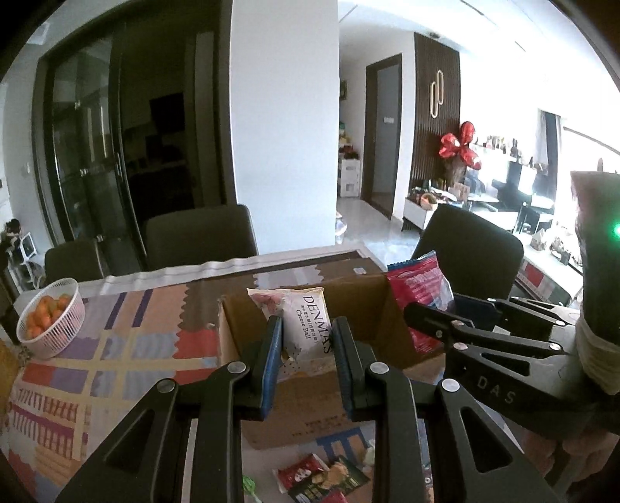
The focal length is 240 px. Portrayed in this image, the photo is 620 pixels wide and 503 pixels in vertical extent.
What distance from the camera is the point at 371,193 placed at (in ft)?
11.45

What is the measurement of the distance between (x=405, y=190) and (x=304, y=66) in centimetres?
180.7

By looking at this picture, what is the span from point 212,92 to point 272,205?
783mm

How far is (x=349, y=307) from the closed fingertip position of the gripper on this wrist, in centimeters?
20.2

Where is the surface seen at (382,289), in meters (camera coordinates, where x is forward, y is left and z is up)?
(0.321, -0.105, -0.037)

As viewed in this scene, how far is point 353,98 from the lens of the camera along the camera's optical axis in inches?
120.32

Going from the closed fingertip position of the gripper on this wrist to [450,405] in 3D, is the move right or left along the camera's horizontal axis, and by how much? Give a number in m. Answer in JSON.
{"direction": "right", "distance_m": 0.043}

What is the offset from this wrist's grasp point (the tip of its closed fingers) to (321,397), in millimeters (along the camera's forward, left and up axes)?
(35, -11, -71)

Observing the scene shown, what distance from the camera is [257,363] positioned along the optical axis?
7.9 centimetres

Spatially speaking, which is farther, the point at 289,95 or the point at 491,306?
the point at 289,95

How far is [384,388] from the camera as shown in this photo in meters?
0.07

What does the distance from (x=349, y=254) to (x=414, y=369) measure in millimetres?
489

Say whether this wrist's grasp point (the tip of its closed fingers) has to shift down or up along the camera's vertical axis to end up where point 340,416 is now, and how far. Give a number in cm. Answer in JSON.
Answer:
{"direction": "down", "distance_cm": 11.9}

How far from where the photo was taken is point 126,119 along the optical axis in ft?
3.63

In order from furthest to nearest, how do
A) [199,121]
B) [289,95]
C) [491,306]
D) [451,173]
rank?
[451,173] → [199,121] → [289,95] → [491,306]

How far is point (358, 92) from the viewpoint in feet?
9.39

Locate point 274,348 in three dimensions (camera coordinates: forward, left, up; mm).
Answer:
(91, 13, -34)

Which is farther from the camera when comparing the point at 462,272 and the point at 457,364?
the point at 462,272

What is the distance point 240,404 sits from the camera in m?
0.06

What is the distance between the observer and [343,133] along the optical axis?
3.56 meters

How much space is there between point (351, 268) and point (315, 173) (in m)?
0.89

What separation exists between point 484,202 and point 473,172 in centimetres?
43.0

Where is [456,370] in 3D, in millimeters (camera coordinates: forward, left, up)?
(81, -65, -47)

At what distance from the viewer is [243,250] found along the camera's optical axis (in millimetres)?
723

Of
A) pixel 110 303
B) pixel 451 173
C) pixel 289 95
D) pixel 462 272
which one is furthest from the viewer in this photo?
pixel 451 173

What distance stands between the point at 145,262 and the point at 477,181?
3833mm

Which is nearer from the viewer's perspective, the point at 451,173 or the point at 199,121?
the point at 199,121
